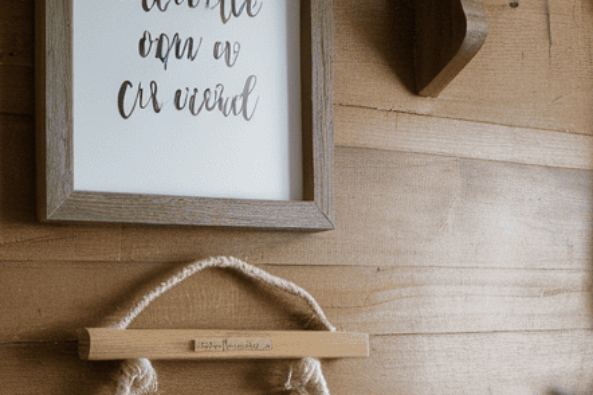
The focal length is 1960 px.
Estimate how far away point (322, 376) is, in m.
2.01
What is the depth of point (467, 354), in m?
2.17
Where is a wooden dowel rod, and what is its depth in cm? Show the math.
Location: (218, 345)
Edge pixels: (81, 343), (368, 345)
Apparent size = sqrt((368 - 81)^2 + (345 - 343)^2) = 287 px
True size ≈ 27.8 cm
Distance = focal length * true size / apparent size = 1960 * 27.8 / 287 = 189.9 cm
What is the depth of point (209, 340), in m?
1.90
